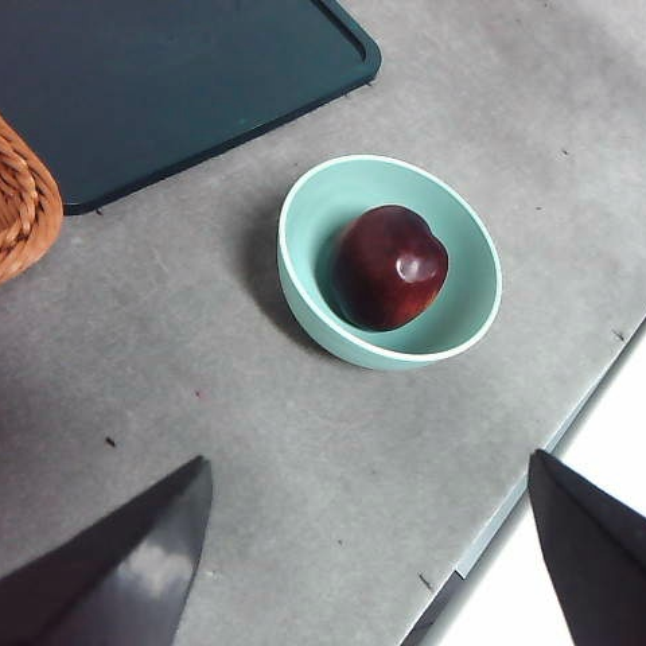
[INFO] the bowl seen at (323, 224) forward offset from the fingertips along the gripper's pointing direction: 0.244 m
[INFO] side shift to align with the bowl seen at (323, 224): 0.029 m left
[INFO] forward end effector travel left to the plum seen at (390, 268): 0.192 m
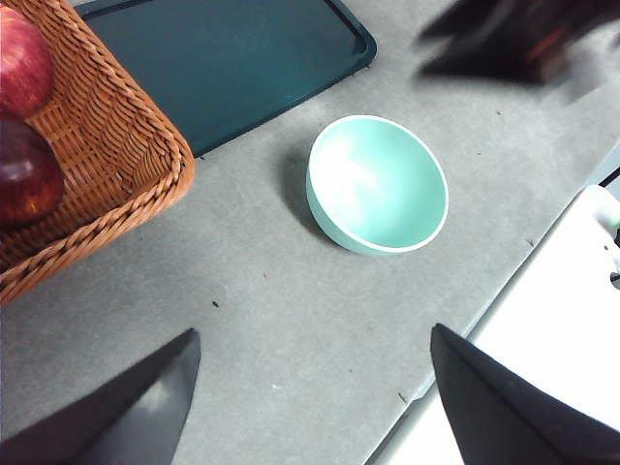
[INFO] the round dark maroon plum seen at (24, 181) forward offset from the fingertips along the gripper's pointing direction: 0.137 m
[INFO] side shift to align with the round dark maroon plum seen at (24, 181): 0.165 m left
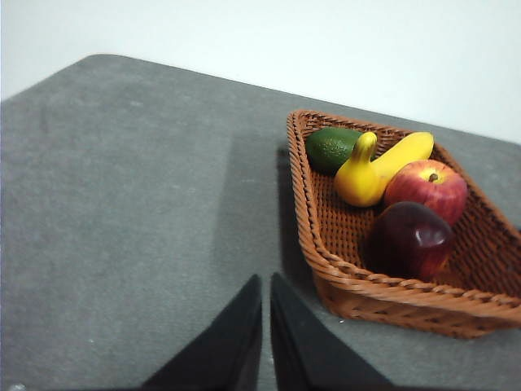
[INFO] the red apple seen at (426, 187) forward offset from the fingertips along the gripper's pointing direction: 0.204 m
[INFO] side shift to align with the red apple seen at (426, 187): 0.140 m right
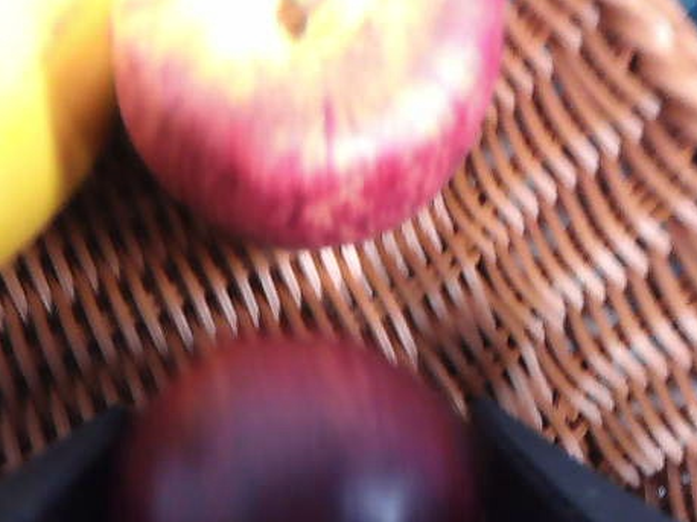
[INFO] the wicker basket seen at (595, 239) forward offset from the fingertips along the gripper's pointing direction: 0.024 m
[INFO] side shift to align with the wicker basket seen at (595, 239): 0.057 m right
